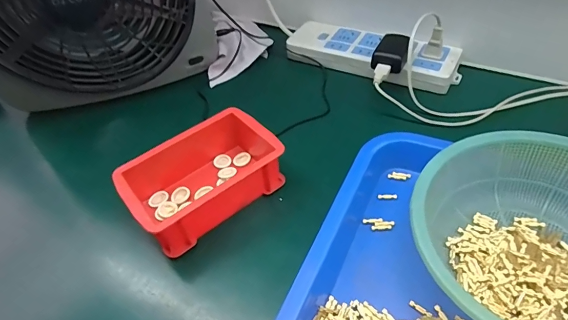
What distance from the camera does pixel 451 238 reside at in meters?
0.327

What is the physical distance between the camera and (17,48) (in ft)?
1.586

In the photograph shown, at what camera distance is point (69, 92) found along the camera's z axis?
0.523 metres

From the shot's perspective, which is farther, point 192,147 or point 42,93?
point 42,93

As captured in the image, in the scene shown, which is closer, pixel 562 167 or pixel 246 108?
pixel 562 167

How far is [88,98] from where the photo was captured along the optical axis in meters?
0.541

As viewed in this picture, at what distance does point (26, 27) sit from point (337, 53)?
40.6 cm

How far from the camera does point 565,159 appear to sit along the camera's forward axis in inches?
12.78

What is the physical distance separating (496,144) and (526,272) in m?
0.110

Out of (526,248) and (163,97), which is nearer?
(526,248)

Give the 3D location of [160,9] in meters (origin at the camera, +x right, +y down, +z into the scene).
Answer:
(-0.155, -0.188, 0.467)

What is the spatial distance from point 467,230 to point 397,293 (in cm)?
8.8

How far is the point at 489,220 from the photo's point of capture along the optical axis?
0.338 m

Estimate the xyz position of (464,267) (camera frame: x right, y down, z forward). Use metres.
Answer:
(0.149, 0.089, 0.309)

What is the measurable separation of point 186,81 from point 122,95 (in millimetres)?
95

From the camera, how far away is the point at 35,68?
47.6 centimetres

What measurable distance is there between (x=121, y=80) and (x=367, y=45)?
1.162 ft

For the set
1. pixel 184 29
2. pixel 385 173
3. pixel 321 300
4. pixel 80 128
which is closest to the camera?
pixel 321 300

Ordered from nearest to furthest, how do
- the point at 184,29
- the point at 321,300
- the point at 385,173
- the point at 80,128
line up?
the point at 321,300
the point at 385,173
the point at 184,29
the point at 80,128

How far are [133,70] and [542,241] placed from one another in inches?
20.63

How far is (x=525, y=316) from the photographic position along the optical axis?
0.911ft

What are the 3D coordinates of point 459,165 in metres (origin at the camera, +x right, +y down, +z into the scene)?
(0.155, 0.005, 0.331)

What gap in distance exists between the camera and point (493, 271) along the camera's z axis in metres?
0.302
